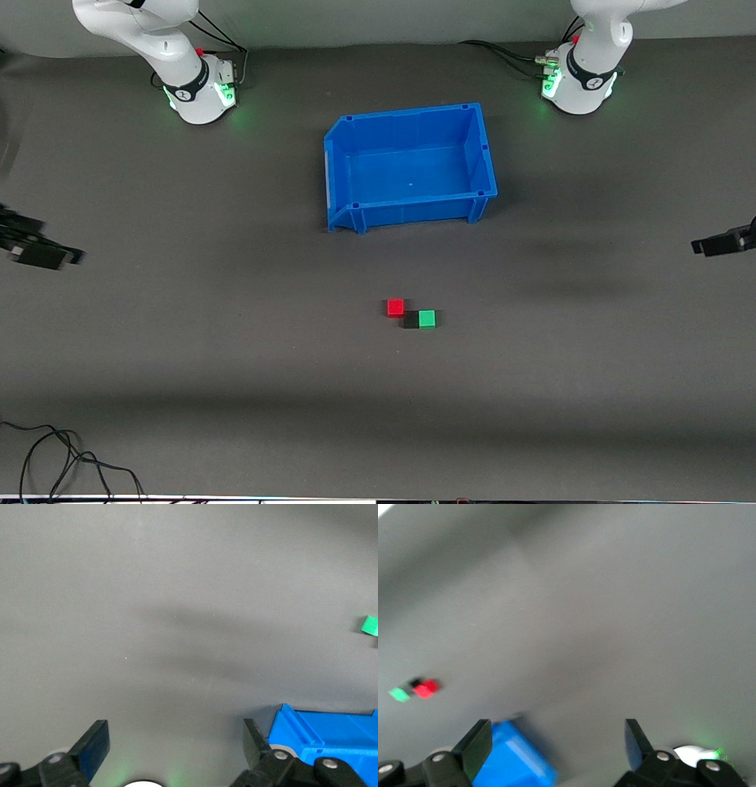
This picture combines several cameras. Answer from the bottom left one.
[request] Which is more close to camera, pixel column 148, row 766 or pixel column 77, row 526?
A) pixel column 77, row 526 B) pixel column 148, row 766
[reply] A
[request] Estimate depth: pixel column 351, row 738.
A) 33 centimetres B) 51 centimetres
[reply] B
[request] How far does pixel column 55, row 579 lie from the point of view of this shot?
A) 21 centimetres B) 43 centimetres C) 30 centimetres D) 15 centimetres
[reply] B
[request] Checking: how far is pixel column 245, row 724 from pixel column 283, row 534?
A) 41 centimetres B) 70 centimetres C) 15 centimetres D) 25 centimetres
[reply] A
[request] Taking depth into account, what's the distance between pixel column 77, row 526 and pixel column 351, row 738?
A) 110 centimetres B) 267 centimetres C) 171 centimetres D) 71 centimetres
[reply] D
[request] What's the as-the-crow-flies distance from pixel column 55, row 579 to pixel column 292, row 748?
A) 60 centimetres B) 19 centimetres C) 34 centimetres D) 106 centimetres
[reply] A
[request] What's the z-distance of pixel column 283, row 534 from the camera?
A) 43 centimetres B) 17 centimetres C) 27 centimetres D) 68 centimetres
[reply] A
